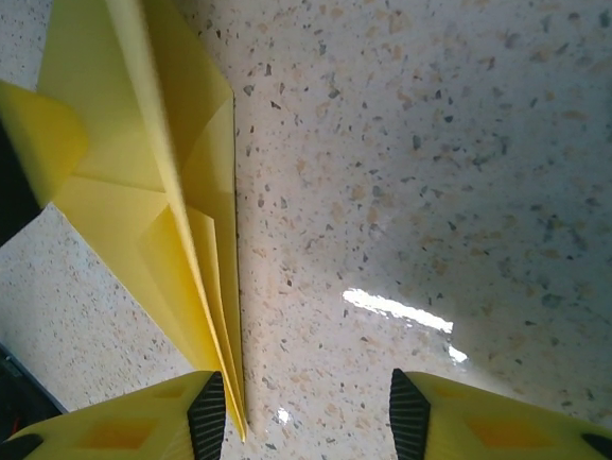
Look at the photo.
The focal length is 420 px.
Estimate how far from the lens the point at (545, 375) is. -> 0.090 m.
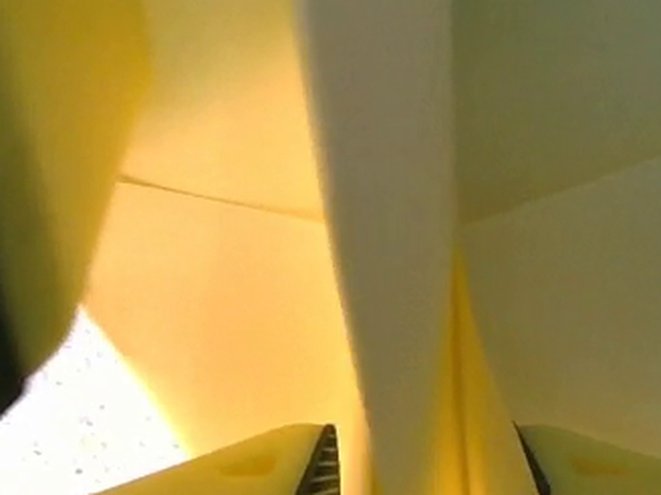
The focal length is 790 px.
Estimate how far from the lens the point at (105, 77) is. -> 0.076 m.
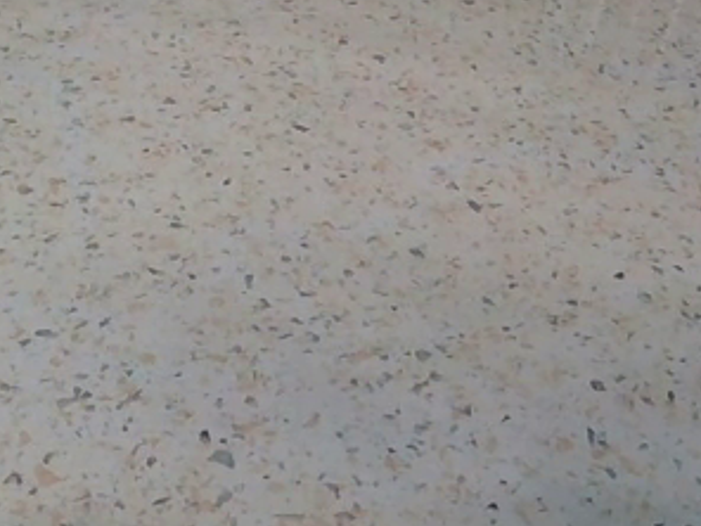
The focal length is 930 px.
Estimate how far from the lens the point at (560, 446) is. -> 0.208 m.
